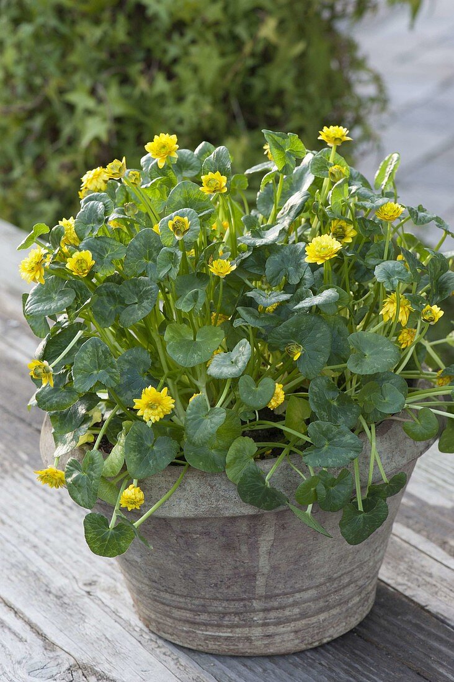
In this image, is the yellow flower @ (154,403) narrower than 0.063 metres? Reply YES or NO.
YES.
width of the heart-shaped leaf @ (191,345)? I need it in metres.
~0.043 metres.
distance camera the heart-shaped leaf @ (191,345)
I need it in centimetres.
~96.3 centimetres.
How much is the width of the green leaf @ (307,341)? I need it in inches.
~1.8 inches.
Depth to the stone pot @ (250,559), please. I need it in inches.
~39.9 inches.
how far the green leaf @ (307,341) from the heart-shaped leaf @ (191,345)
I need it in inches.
~3.7 inches.
